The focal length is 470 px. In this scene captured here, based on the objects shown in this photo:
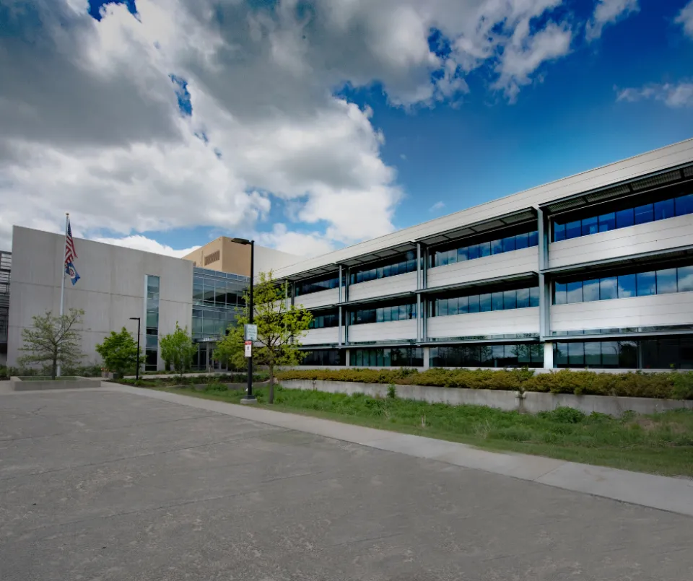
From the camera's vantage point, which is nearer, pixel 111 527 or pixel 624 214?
pixel 111 527

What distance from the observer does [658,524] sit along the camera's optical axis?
5531 mm

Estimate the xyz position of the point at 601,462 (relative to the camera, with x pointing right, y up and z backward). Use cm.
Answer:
(470, -318, -871)

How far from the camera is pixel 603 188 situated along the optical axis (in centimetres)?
2431

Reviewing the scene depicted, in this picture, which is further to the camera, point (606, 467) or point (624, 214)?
point (624, 214)

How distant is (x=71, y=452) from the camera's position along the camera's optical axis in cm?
976

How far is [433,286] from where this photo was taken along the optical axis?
34250 millimetres

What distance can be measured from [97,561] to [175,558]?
0.74 metres

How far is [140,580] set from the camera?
4.18m

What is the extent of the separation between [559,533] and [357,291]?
36.9 meters

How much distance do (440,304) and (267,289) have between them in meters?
15.2

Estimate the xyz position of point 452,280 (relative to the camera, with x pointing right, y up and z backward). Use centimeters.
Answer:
(742, 70, -3294)

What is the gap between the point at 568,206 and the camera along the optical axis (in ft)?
87.4

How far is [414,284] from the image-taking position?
3622 cm

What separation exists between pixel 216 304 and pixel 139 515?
56893 mm

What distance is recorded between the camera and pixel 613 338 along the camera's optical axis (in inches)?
965

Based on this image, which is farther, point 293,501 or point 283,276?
point 283,276

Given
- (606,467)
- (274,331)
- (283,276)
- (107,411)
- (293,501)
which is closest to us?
(293,501)

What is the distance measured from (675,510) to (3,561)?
7.61m

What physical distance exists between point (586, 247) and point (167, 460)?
24085 mm

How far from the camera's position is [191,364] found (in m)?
50.8

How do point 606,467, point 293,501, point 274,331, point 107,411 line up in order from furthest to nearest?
point 274,331 > point 107,411 > point 606,467 > point 293,501

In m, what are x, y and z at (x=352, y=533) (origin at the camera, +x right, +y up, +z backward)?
(0.07, -2.73, -5.30)
